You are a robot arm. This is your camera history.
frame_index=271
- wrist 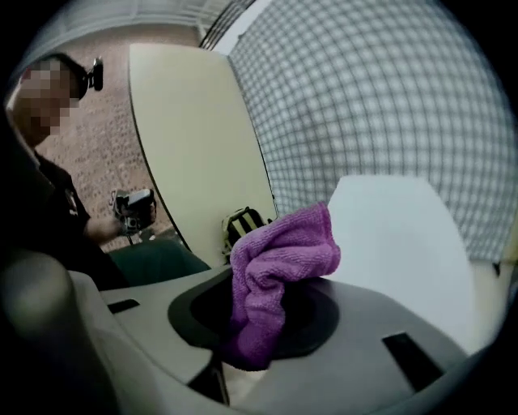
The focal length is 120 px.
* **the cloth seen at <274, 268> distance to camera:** 78 mm
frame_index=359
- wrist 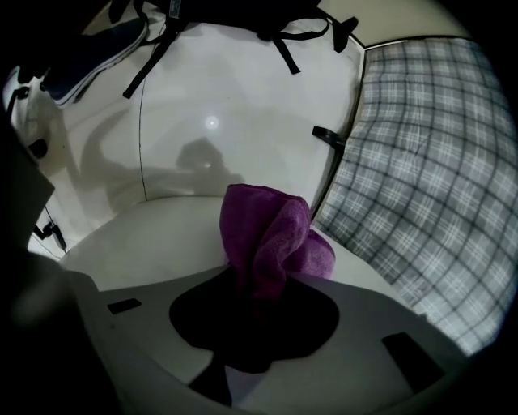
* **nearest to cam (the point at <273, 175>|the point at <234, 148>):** the point at <234, 148>
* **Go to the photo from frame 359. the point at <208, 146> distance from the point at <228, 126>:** 66 mm
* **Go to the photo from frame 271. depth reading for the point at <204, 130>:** 721 mm
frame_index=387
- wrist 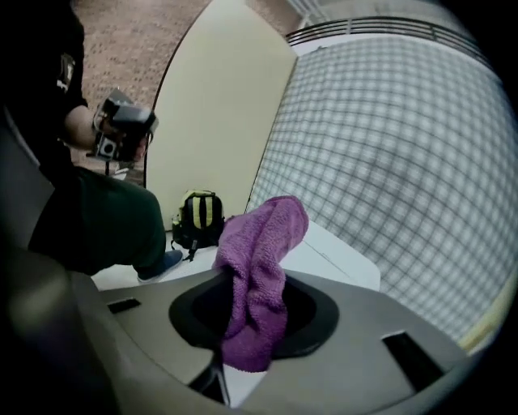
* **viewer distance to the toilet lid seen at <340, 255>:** 361 mm
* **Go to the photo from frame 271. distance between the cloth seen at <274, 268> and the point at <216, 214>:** 810 mm
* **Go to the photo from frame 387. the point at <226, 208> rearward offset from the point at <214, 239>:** 295 mm
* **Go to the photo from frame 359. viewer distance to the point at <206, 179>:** 289 mm
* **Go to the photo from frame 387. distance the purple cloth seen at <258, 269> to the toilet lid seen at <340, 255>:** 419 mm
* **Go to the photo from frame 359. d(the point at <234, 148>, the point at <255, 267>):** 276 mm
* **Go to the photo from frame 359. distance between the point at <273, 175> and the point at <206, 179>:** 186 mm
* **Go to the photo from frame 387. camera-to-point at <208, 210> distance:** 716 mm
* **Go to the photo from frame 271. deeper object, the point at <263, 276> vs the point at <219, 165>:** the point at <219, 165>
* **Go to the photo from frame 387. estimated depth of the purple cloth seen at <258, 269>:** 86 mm
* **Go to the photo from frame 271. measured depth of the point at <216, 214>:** 832 mm
